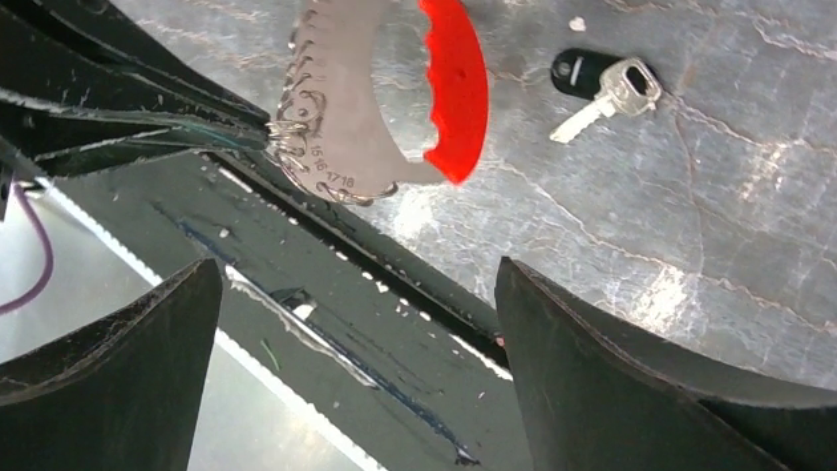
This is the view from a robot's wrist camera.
Query: Would tapping the small key at (630, 92) from the right move it closer to the middle of the image?
Result: yes
Query: If the small key at (630, 92) were shoved to the left across the picture, would it head toward the middle or the edge?
Result: the middle
